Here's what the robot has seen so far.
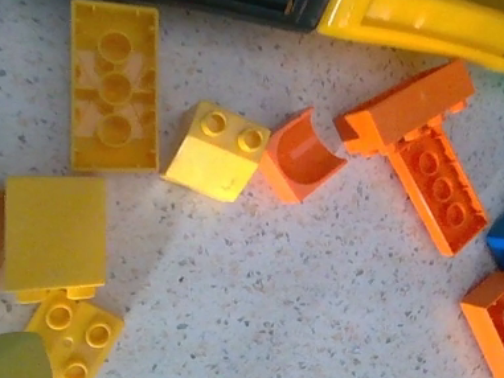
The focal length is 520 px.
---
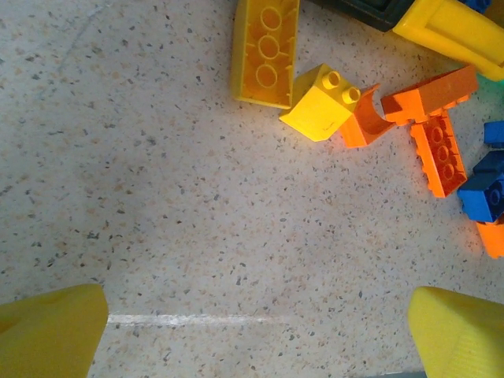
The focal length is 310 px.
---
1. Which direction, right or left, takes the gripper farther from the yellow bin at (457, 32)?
left
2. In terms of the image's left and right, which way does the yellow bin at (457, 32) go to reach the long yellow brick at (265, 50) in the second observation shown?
left
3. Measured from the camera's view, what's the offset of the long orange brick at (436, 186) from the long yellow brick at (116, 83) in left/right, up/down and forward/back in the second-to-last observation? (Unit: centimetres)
14 cm to the right, 4 cm down, 8 cm forward
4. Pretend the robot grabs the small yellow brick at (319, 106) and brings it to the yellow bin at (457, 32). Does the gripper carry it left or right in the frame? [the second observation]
right
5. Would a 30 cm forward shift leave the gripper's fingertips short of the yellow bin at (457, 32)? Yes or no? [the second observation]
no
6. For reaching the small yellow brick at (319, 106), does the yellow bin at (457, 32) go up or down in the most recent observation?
down
